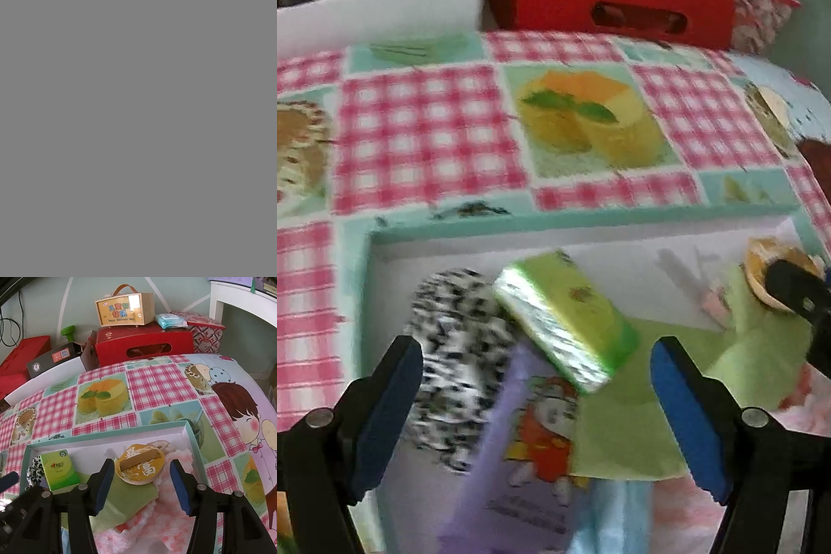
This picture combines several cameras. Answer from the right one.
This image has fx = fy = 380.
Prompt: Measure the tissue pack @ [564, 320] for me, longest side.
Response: 6.2 centimetres

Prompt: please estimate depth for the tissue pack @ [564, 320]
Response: 15.2 centimetres

